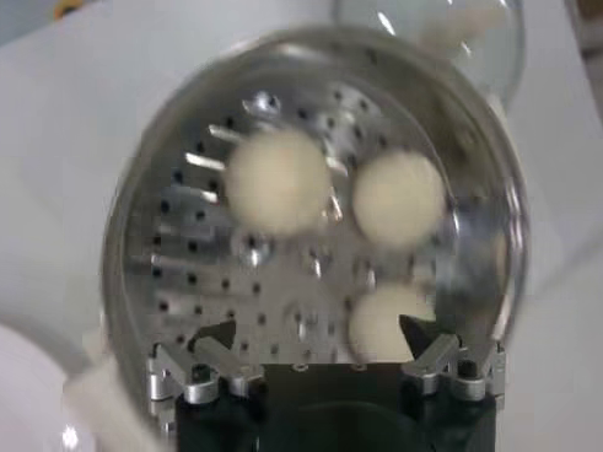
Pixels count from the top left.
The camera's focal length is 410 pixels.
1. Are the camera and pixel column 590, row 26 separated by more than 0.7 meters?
Yes.
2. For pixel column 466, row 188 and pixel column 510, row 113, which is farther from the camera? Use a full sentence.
Checking pixel column 466, row 188 against pixel column 510, row 113, the farther from the camera turns out to be pixel column 510, row 113.
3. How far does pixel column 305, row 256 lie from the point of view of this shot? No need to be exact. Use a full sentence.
The camera sees pixel column 305, row 256 at a depth of 0.32 meters.
